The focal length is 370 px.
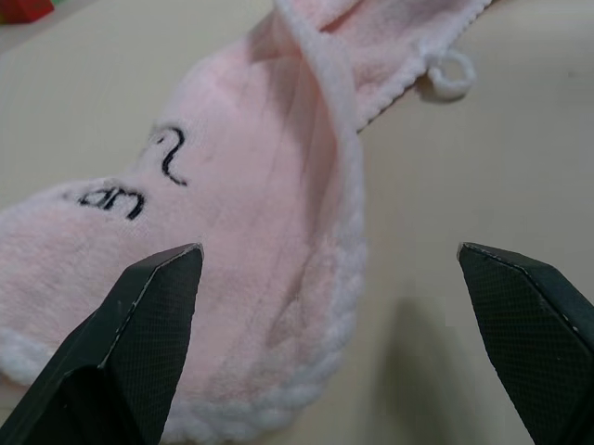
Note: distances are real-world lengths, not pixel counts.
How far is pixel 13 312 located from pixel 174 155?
7.8 cm

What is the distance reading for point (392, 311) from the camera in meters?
0.103

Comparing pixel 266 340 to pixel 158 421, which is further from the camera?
pixel 266 340

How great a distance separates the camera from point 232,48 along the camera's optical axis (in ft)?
0.640

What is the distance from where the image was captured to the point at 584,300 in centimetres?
6.5

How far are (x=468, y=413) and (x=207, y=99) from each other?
156 millimetres

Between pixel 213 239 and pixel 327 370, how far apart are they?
63 millimetres

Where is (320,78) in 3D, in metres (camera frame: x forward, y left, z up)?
(0.144, -0.010, 0.058)

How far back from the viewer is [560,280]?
7.0 centimetres

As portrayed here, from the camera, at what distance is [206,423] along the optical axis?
88mm

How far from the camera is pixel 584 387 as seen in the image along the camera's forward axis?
58 mm

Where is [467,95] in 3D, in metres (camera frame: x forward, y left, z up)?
(0.175, -0.083, 0.062)

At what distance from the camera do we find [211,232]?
0.440ft

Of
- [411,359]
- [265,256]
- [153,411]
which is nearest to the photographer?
[153,411]

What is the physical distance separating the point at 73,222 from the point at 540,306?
0.434 ft

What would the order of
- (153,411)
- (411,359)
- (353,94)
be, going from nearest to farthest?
(153,411) → (411,359) → (353,94)

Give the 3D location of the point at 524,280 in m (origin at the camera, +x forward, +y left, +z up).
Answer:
(0.072, -0.045, -0.011)

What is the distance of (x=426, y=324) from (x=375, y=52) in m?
0.155

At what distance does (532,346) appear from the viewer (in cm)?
6.9

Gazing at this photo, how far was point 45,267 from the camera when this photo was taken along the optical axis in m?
0.110

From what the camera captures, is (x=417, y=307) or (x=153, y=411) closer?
(x=153, y=411)

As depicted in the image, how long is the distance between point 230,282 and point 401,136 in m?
0.098

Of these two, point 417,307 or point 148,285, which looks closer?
point 148,285
